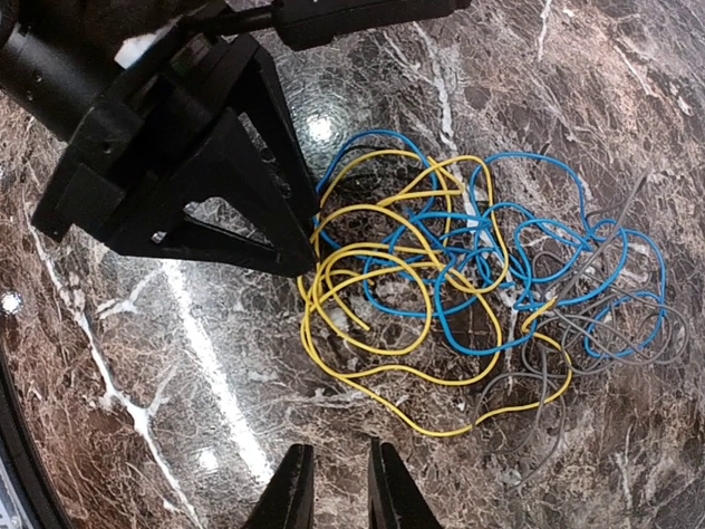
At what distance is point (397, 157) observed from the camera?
19.5 centimetres

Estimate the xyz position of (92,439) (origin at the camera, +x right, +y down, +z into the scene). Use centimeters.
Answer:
(-16.5, 11.2, 18.7)

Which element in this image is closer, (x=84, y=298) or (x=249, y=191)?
(x=249, y=191)

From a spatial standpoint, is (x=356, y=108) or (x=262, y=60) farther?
(x=356, y=108)

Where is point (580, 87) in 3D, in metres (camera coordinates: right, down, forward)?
(0.145, -0.111, 0.195)

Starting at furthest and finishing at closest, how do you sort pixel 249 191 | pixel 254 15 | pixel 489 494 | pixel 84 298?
pixel 84 298 → pixel 489 494 → pixel 249 191 → pixel 254 15

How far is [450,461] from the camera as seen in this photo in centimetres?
17.7

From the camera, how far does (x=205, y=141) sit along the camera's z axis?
0.314 ft

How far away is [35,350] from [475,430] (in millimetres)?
283

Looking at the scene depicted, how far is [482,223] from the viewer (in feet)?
0.614

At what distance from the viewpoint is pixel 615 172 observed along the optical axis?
0.617 feet

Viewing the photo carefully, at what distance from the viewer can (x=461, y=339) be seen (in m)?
0.184

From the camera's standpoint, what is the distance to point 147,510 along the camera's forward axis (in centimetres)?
18.0

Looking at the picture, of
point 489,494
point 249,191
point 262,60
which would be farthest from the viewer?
point 489,494

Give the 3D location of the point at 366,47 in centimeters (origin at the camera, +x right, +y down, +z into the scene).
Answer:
(0.9, -13.0, 20.4)

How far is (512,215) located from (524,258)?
0.091ft

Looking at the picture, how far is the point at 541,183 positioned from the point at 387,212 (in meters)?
0.089

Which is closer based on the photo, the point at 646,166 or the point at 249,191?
the point at 249,191

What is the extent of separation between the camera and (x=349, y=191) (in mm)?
195

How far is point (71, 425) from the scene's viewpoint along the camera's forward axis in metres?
0.188

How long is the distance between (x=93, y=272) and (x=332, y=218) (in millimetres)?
153

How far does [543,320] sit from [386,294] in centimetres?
8.5

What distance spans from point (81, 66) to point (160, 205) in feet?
0.170
